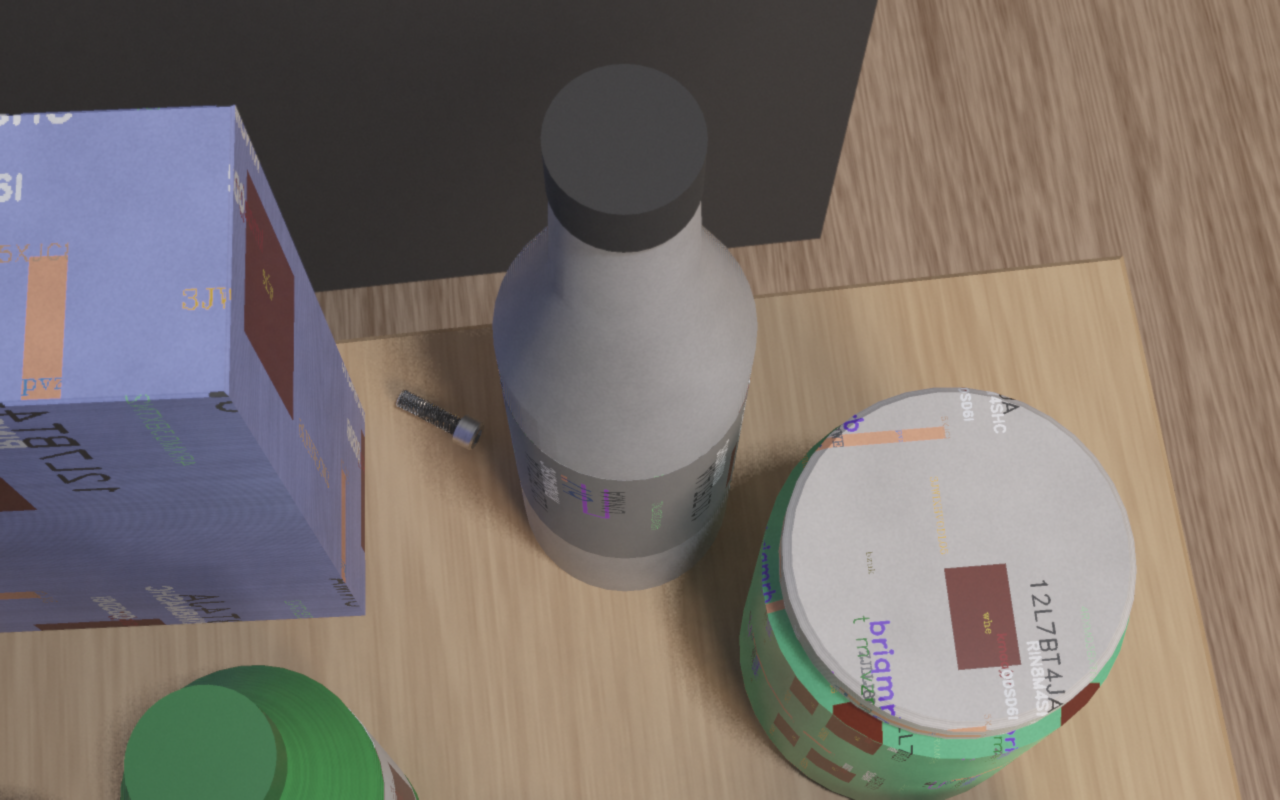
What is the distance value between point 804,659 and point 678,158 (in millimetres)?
148

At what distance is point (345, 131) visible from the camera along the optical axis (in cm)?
105.0

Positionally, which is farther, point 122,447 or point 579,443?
point 579,443

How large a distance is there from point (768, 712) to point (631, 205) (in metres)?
0.212

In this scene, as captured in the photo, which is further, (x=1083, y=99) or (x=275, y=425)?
(x=1083, y=99)

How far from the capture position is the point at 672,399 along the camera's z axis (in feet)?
1.327

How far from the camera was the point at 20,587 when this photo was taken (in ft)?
1.609

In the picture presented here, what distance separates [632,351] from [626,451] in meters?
0.035

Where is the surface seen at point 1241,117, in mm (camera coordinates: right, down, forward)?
(419, -197, 1308)

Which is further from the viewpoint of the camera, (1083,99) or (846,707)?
(1083,99)

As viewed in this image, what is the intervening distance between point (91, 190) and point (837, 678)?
19.1 centimetres

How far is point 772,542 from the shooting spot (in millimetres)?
446

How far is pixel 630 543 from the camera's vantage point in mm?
493

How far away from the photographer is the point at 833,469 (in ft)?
1.422

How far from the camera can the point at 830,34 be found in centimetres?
101.1

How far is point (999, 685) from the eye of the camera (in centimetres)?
41.8

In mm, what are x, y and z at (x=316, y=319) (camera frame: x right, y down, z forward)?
(-81, -20, 473)

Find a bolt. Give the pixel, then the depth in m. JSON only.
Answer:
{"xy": [443, 419], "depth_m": 0.556}
